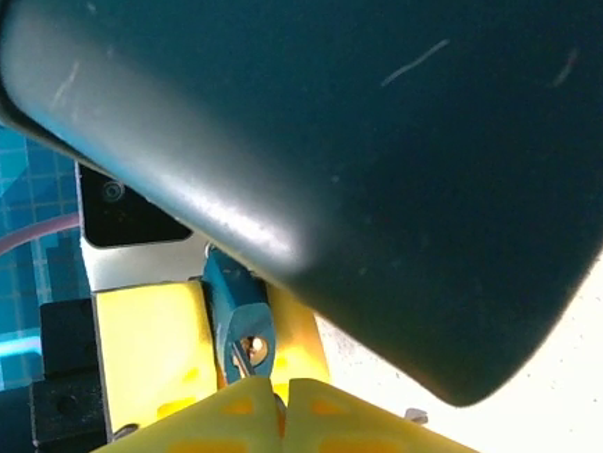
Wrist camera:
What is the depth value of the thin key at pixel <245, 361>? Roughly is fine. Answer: 12 cm.
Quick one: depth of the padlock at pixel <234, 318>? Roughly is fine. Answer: 12 cm.
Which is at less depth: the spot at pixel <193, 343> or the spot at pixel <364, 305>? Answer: The spot at pixel <364, 305>.
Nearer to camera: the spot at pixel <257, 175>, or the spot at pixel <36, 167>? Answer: The spot at pixel <257, 175>.
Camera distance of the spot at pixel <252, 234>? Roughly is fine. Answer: 6 cm.
